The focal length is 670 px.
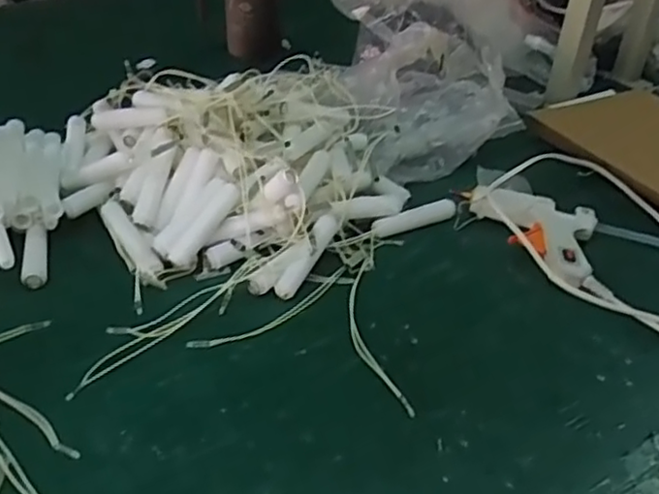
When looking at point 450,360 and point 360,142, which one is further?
point 360,142

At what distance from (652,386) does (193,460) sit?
13.55 inches

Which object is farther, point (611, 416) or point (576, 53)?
point (576, 53)

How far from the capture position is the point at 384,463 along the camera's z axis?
44.2cm

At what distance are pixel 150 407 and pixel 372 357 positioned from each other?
16.9 centimetres

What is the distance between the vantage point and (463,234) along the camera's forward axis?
67.6cm

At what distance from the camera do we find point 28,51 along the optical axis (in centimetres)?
102.9

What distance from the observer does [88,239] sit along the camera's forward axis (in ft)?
2.049

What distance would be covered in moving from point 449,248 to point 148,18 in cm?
66.7

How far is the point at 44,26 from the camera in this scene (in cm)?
103.3

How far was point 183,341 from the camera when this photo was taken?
0.526 m

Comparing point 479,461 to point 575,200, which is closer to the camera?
point 479,461

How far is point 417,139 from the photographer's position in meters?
0.770

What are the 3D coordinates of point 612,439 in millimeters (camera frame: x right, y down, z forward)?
(197, 134, 473)

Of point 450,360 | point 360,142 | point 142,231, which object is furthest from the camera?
point 360,142

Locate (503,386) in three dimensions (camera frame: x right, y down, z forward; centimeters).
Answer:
(12.8, 10.3, 49.9)

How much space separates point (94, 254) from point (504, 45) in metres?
0.689

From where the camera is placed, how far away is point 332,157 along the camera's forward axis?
26.20 inches

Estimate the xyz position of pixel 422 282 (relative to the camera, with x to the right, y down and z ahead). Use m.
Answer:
(0.083, 0.032, 0.610)

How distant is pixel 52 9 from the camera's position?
103.5 cm

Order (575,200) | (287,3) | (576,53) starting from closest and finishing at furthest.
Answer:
(575,200) → (576,53) → (287,3)

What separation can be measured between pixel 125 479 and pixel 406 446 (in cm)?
18.5

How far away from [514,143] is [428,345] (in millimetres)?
432
